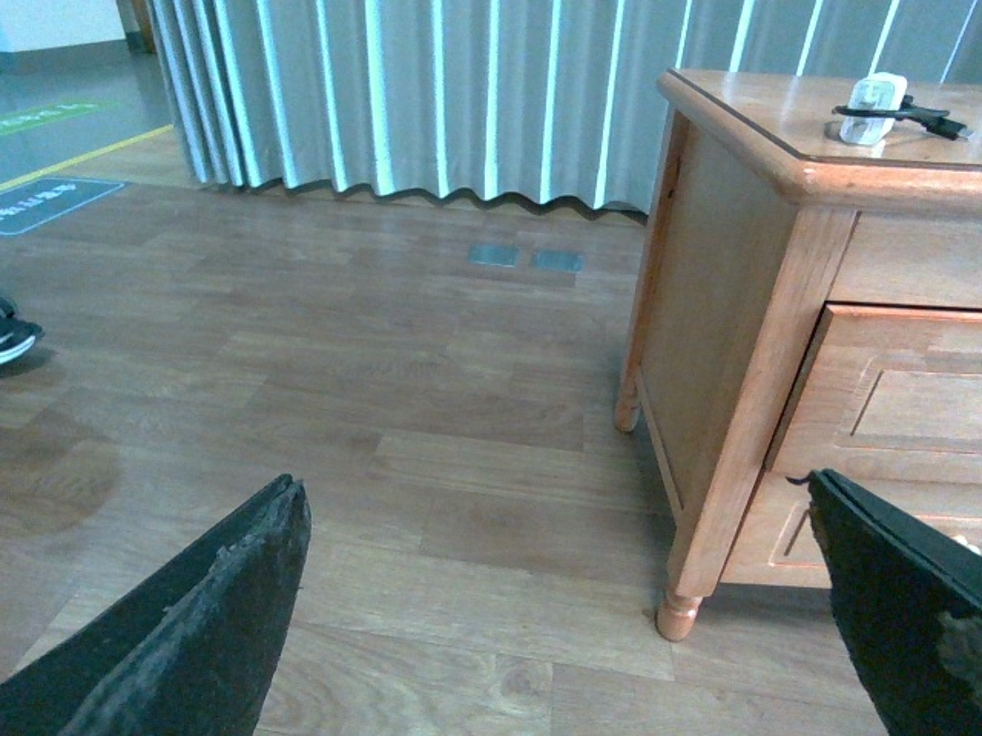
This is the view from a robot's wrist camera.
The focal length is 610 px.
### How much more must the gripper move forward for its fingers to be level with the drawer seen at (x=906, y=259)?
30.3 centimeters

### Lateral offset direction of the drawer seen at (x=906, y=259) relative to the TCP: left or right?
right

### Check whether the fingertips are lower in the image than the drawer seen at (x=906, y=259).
yes

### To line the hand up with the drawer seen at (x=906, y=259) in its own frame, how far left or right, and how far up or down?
right: 26.3 centimeters / down: 6.6 centimeters

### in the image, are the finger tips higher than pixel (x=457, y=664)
yes

